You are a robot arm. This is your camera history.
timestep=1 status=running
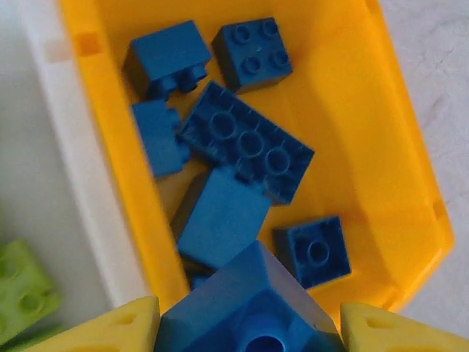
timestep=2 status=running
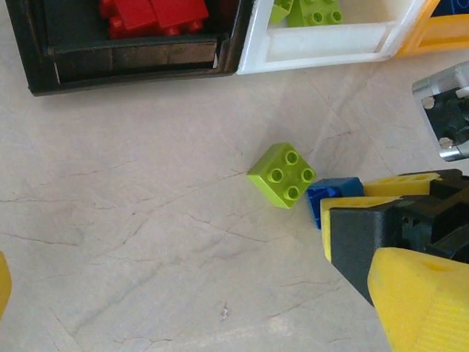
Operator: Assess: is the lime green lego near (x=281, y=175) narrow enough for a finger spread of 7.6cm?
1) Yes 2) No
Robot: 1) Yes
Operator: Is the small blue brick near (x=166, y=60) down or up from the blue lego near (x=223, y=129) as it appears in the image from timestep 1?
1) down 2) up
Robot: 2) up
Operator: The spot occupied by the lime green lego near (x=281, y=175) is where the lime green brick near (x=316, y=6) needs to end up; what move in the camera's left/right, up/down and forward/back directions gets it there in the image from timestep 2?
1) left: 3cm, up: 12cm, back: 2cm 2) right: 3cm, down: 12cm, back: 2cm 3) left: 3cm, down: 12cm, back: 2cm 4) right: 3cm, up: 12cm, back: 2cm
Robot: 3) left: 3cm, down: 12cm, back: 2cm
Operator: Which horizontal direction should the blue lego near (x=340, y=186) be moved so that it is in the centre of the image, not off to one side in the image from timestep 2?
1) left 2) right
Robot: 1) left
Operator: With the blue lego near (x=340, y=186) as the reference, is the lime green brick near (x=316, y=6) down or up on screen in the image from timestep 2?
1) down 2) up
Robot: 2) up
